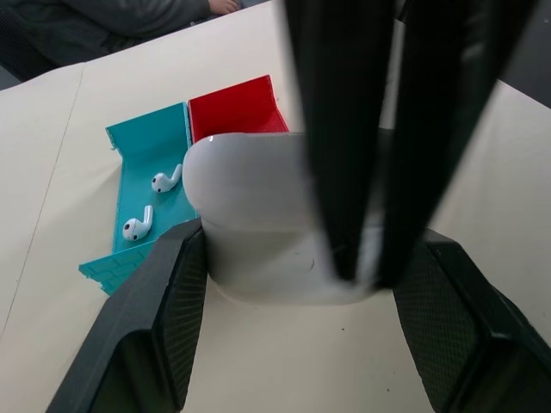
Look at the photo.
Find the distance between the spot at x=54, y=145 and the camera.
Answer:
Somewhere near 0.421 metres.
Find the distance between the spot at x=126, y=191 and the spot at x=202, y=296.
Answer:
My estimate is 0.261 metres.
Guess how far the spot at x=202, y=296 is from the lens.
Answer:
That's 0.086 metres.
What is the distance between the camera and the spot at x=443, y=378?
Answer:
0.066 metres, roughly.
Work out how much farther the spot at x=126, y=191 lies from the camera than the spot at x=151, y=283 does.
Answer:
It's 0.251 metres farther away.
